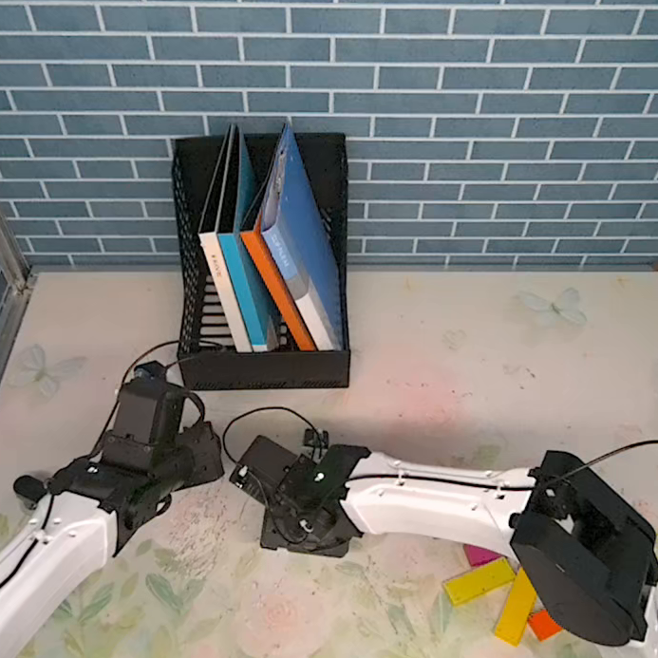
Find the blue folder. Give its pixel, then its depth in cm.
(295, 241), 90.3 cm
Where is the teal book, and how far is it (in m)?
(246, 272), 0.898 m
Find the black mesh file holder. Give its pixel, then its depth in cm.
(205, 352), 112.4 cm
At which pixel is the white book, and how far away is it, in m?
(215, 250), 0.862 m
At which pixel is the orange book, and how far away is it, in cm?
(303, 343), 101.3 cm
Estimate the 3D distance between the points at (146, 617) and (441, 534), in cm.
45.2
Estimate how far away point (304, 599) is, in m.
0.874
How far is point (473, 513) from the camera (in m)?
0.557
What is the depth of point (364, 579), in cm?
89.2
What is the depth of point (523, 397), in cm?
108.2
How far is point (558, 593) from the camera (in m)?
0.517
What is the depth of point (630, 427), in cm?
104.0
